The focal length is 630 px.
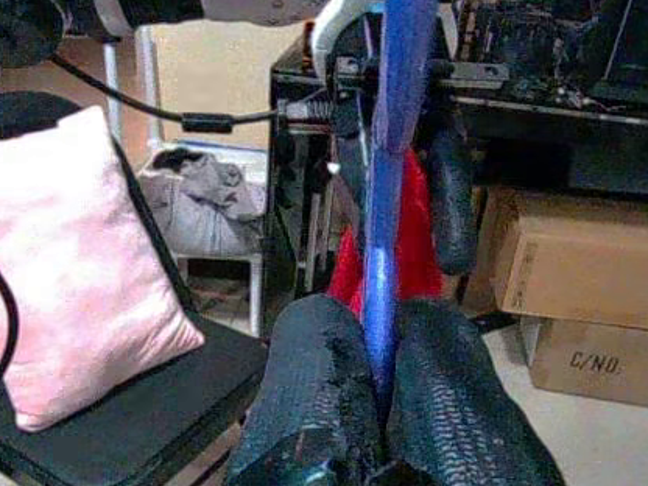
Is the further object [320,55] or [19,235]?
[19,235]

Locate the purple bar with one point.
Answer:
(397, 100)

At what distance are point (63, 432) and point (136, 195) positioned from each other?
341 millimetres

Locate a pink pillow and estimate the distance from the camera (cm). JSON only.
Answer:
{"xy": [47, 278], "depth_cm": 79.7}

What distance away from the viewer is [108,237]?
33.36 inches

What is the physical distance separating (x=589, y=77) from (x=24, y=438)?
1061 mm

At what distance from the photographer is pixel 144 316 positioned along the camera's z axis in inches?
34.03

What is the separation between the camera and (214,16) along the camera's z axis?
0.33 metres

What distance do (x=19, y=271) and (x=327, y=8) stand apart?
25.20 inches

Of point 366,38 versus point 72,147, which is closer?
point 366,38

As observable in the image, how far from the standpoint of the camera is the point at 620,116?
114.2 centimetres

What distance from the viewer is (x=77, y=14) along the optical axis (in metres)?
0.32

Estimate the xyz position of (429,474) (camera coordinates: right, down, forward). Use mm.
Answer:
(10, 23, 60)

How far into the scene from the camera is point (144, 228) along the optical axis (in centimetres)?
89.2

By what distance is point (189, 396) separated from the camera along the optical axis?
84.9 cm

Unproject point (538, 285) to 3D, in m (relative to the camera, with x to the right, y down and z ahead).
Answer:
(0.446, 0.090, 1.300)

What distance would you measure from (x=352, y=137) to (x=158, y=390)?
69.9cm

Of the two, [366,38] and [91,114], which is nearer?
[366,38]

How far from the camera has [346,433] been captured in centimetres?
6.2
